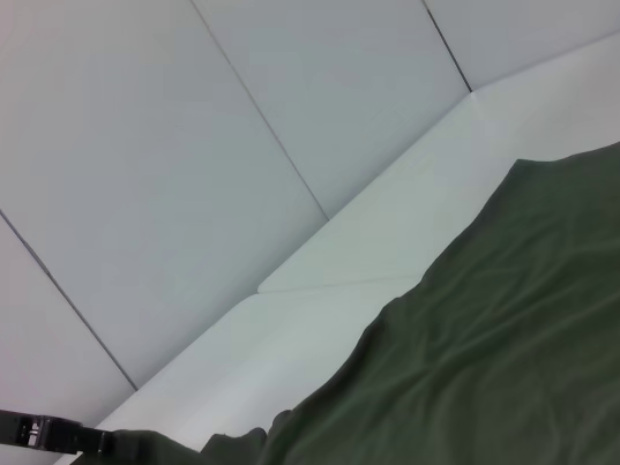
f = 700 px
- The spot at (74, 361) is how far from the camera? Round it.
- 87cm
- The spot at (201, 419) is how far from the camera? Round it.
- 69cm
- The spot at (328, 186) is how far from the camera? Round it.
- 109cm
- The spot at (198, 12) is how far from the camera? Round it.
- 100cm
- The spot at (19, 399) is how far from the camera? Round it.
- 83cm
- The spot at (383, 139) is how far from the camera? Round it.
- 116cm
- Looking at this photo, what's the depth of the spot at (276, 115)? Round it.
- 106cm
